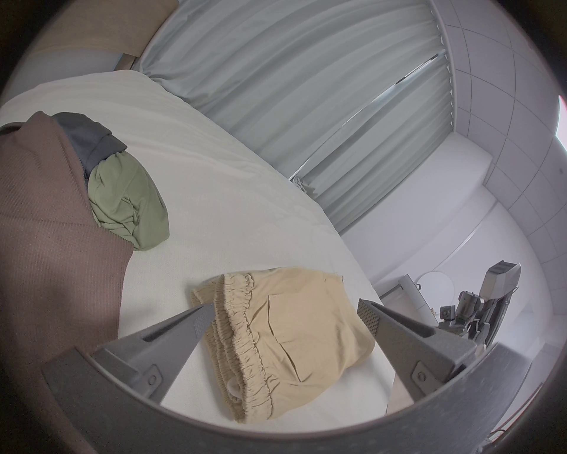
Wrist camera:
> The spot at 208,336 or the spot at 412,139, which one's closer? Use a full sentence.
Of the spot at 412,139 and the spot at 208,336, the lower depth value goes to the spot at 208,336.
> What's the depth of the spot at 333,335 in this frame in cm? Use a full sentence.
In camera coordinates, the spot at 333,335 has a depth of 25.1 centimeters.
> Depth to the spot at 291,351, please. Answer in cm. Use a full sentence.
From the look of it, the spot at 291,351 is 16.5 centimeters from the camera.
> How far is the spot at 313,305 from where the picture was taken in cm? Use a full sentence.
The distance between the lens and the spot at 313,305 is 27.8 centimeters.
